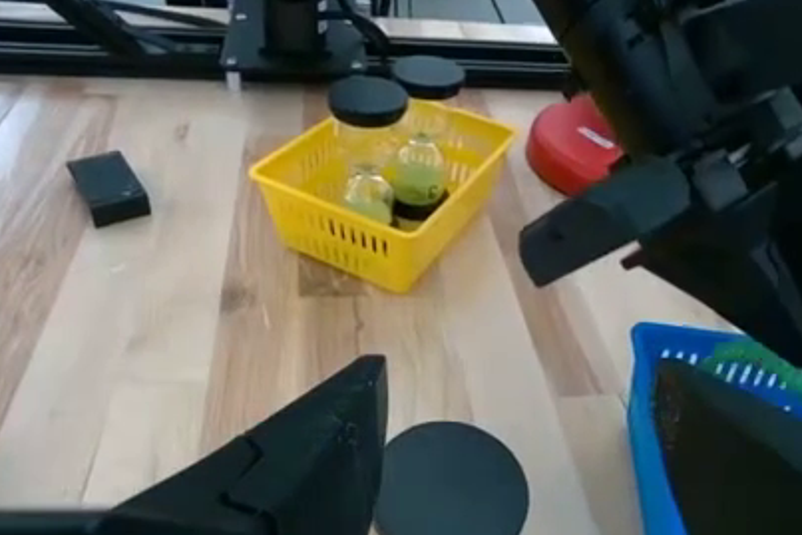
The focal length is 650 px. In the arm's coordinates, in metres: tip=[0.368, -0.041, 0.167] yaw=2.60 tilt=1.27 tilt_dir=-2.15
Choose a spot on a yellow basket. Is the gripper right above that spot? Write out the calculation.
Yellow basket: at (387, 253)
Going straight down, the gripper lands: below the picture
Error right in the picture ≈ -0.037 m
Error up in the picture ≈ 0.221 m
Picture right, in the arm's axes = (cos(yaw), sin(yaw)) = (cos(2.60), sin(2.60)) = (-0.857, 0.516)
Picture up, in the arm's axes = (-sin(yaw), cos(yaw)) = (-0.516, -0.857)
Move = error right × picture right + error up × picture up = -0.037 × (-0.857, 0.516) + 0.221 × (-0.516, -0.857) = (-0.082, -0.208) m
Target = tip + move = (0.368, -0.041) + (-0.082, -0.208) = (0.286, -0.249) m
Distance to move = √((-0.082)² + (-0.208)²) = 0.224 m
Lined up (within 0.02 m)? 0.224 ≥ 0.02, so no
